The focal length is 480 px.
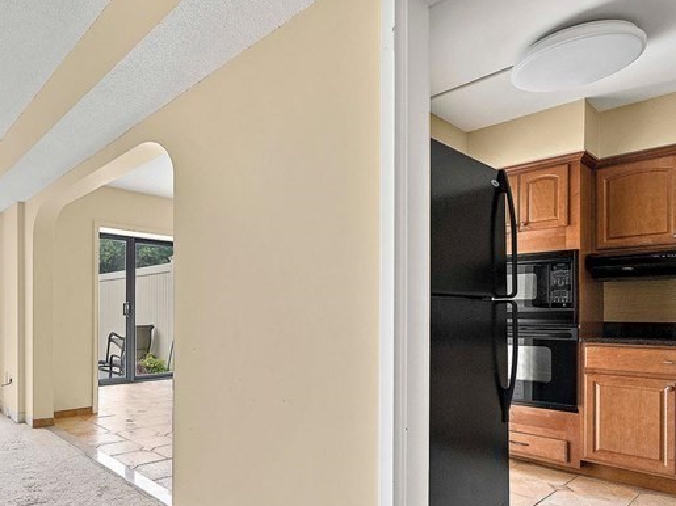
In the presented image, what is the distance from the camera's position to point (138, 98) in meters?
2.39

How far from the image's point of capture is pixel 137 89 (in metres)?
2.28

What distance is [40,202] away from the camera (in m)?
3.84

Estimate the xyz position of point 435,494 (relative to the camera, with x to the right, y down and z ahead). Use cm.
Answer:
(32, 88, 176)

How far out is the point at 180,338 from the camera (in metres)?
2.24

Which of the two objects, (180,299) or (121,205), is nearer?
(180,299)

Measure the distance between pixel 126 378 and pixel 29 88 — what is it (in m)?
4.89

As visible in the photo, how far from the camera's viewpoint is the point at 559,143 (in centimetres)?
383

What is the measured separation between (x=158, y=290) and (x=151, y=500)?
17.2 ft

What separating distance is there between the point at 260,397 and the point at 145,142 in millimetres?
1635

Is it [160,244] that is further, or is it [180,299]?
[160,244]

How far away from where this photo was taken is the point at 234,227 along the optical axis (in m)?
2.03

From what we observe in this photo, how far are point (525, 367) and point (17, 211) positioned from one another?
4.52m

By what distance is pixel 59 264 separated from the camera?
14.3 feet

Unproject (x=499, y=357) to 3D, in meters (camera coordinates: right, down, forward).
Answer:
(0.66, 0.49, 2.32)

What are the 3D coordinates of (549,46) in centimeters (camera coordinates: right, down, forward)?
(94, -96, 278)

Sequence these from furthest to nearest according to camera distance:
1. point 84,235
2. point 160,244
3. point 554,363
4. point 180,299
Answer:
1. point 160,244
2. point 84,235
3. point 554,363
4. point 180,299

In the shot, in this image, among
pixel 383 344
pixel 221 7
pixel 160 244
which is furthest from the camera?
pixel 160 244

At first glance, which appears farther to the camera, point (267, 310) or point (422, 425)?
point (267, 310)

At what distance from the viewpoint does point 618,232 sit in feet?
12.5

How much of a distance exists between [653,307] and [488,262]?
87.1 inches

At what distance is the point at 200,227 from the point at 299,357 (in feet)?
2.79

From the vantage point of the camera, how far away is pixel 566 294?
143 inches
